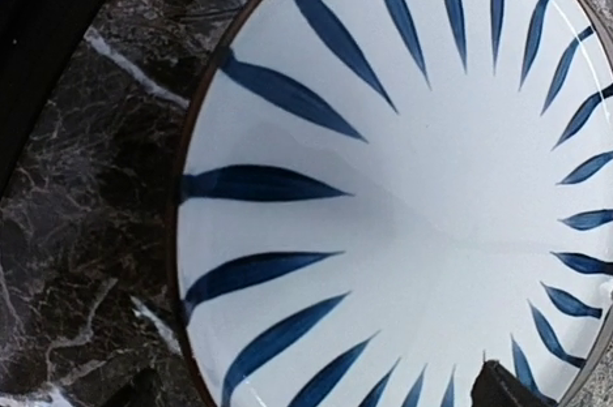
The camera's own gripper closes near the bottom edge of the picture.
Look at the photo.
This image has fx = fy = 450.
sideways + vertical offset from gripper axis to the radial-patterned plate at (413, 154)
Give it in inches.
Right 1.2 in, up 1.2 in

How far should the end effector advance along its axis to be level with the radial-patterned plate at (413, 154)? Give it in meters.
About 0.065 m

